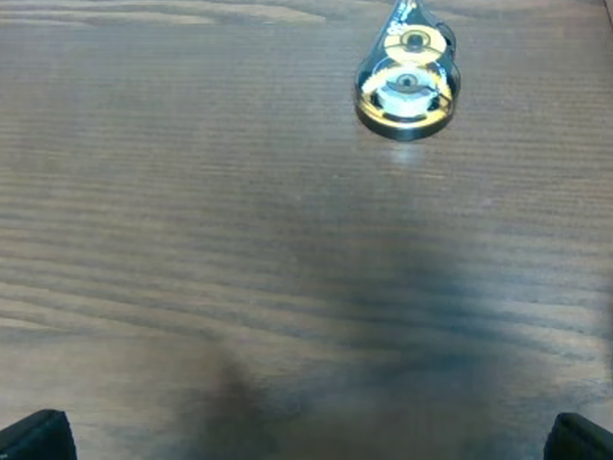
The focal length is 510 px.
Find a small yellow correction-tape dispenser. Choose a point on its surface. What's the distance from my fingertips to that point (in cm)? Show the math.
Where the fingertips would meet: at (299, 440), depth ≈ 9.5 cm
Small yellow correction-tape dispenser: at (406, 76), depth ≈ 22.7 cm
Forward = object depth - fingertip depth = 22.7 - 9.5 = 13.2 cm
Right of the fingertips ≈ 4.6 cm
Down from the fingertips ≈ -11.6 cm
Total distance = √(forward² + right² + down²) = √(13.2² + 4.6² + (-11.6)²) = 18.2 cm
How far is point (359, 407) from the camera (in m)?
0.174
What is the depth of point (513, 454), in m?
0.163
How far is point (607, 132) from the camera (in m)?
0.219
